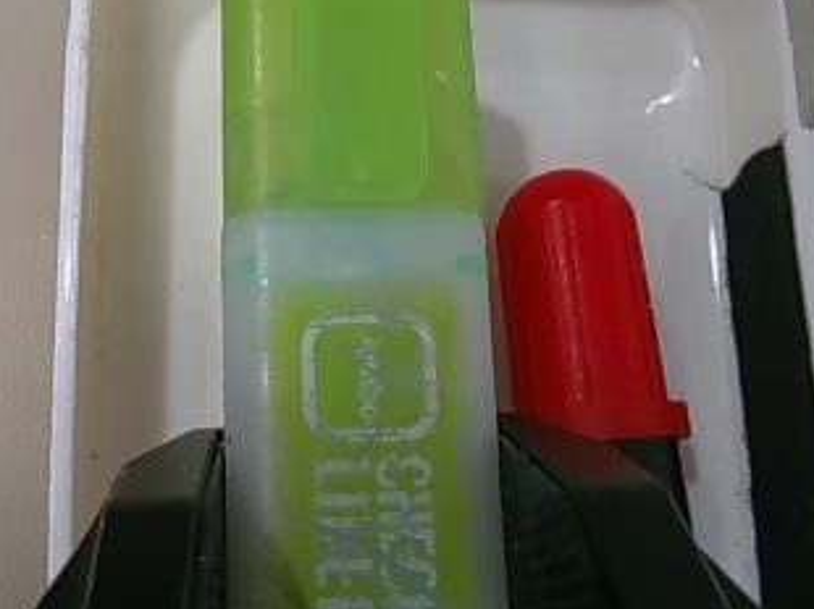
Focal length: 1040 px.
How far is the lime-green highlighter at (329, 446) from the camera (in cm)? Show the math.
Physical size ≈ 2.2 cm
Endpoints: (229, 448), (494, 444)
Apparent size = √((494 - 229)² + (448 - 444)²) = 265 px
Depth = focal length × physical size / apparent size = 1040 × 2.2 / 265 = 8.6 cm
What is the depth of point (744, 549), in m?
0.127
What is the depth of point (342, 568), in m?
0.084
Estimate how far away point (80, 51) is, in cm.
12.5
